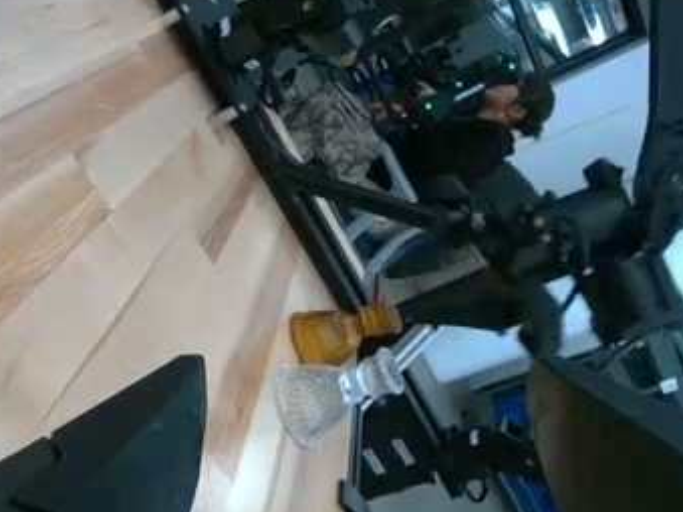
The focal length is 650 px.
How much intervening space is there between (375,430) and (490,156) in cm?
173.3

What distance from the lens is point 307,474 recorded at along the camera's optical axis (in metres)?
0.536

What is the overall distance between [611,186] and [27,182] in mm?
451

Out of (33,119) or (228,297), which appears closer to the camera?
(33,119)

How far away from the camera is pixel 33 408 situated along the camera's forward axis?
29.5 cm

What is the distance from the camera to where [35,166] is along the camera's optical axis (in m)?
0.371

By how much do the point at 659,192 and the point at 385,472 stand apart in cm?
52.6

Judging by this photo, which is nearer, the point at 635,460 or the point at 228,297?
the point at 635,460

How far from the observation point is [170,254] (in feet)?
1.561

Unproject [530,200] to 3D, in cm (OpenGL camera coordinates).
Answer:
(16.5, 4.8, -57.8)

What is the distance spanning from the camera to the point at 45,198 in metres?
0.368

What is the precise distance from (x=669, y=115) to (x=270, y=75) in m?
0.388

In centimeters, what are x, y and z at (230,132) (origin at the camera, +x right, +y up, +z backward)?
(-12.1, 13.4, -70.6)

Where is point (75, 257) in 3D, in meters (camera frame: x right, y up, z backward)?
(-0.155, -0.001, -0.372)

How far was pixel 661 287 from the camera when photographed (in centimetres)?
55.9

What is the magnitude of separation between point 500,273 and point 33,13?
0.413 meters

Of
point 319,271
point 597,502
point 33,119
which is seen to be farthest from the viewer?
point 319,271

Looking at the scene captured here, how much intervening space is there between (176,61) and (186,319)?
30.7cm

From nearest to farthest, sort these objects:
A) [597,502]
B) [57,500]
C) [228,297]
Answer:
[57,500] < [597,502] < [228,297]

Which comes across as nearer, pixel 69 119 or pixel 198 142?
pixel 69 119

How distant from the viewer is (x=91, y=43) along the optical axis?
19.45 inches

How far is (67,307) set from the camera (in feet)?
1.137

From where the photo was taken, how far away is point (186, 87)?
63.8 cm
